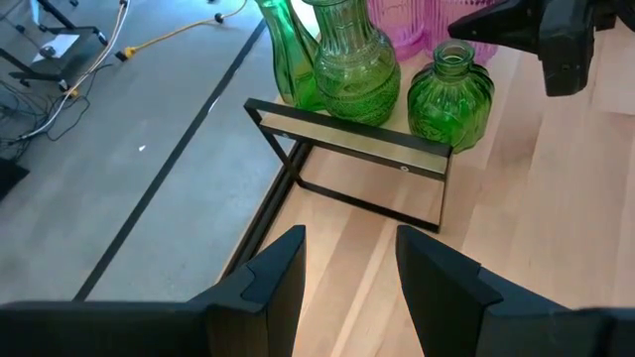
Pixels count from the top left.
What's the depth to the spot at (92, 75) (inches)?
99.5

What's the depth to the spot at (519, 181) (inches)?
15.3

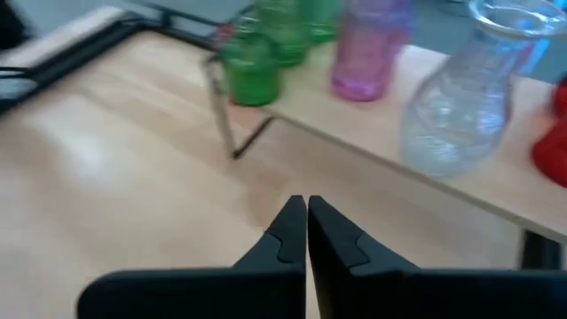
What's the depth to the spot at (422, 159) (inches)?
9.5

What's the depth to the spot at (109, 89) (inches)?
22.4

